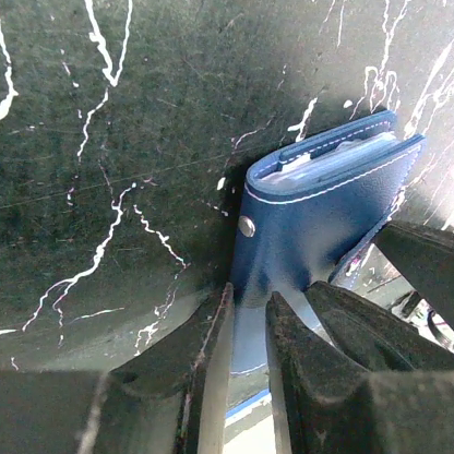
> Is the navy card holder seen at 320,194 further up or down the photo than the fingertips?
Up
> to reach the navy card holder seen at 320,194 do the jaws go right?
Yes
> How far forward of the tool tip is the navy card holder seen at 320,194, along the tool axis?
~0.011 m
